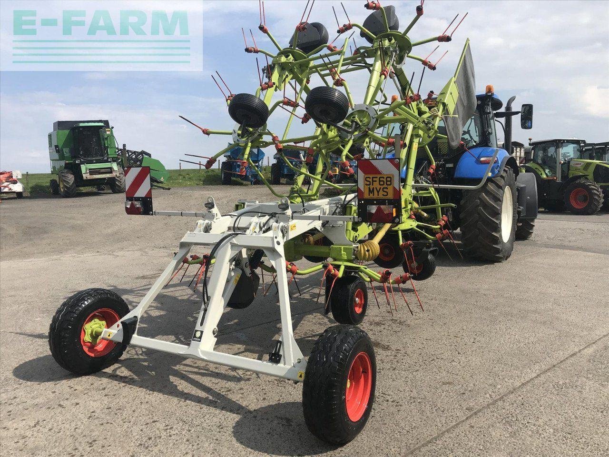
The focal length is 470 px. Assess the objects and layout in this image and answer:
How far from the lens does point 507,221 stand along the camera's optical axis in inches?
291

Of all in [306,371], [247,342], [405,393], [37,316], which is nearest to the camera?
[306,371]

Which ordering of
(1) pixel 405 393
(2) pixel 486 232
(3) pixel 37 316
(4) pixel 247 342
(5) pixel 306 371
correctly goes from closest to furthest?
1. (5) pixel 306 371
2. (1) pixel 405 393
3. (4) pixel 247 342
4. (3) pixel 37 316
5. (2) pixel 486 232

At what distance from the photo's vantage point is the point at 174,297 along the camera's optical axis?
536cm

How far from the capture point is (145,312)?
15.8 feet

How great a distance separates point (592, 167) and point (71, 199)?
1752 centimetres

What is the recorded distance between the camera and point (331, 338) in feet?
8.39

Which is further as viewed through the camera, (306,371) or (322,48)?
(322,48)

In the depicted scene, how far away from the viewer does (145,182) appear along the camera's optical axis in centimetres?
390

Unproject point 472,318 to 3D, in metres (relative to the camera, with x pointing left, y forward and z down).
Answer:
(-1.61, 4.45, 0.86)

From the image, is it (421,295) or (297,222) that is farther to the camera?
(421,295)

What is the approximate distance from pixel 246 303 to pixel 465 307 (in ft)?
7.94

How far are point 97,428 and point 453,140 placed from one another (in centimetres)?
450

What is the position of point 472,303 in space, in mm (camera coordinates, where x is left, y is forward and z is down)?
(-1763, 4895, 793)

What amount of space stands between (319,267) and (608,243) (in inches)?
287

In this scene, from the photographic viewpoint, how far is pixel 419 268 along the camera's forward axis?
4.99 metres

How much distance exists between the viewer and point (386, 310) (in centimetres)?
484

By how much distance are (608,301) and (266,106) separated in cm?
400

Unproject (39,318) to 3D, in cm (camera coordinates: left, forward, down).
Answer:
(264, 464, 90)

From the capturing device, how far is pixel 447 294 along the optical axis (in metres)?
5.27

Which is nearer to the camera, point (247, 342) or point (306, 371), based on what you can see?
point (306, 371)

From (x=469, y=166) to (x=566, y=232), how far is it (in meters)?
4.79

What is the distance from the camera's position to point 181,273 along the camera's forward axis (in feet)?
22.6
